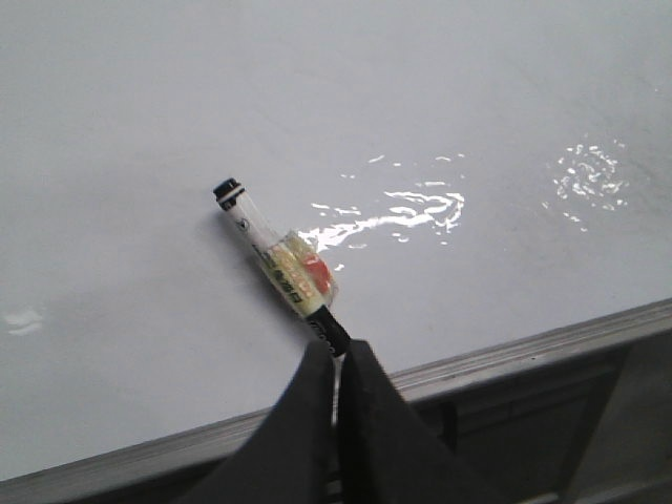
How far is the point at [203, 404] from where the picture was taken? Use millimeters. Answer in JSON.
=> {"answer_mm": 282}
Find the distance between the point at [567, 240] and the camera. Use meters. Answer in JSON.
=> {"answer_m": 0.312}
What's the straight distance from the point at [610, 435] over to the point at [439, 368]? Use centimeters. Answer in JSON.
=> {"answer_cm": 34.4}
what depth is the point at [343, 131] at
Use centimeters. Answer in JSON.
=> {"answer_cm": 29.0}
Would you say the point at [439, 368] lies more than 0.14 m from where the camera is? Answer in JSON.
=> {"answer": true}
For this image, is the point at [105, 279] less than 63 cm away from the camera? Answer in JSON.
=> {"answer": true}
